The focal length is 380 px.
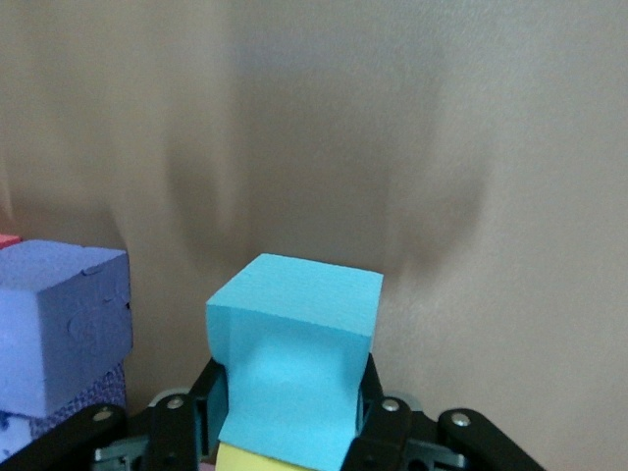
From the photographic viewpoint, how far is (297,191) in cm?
17.8

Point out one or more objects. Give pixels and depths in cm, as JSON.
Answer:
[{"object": "light blue block", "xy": [294, 369], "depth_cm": 13.0}]

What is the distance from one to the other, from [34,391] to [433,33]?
0.221 metres

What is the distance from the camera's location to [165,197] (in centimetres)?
19.0

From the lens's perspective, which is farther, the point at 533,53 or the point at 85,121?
the point at 85,121

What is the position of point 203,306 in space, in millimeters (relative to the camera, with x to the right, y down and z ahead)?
(-60, 36, 202)

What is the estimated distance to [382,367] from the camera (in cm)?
19.3

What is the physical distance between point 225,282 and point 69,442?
106mm

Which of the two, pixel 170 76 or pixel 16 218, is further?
pixel 16 218

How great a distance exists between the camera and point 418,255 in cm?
17.6

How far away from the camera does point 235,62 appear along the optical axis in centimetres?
16.7

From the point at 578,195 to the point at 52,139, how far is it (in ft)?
0.818

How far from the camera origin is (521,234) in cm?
16.5

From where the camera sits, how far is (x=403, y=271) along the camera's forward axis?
0.179 m

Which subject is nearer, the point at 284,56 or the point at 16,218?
the point at 284,56

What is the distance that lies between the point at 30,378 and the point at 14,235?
0.097 m

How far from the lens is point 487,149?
6.27 inches

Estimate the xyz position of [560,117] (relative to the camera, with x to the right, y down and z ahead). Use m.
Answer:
(0.098, -0.049, 0.151)
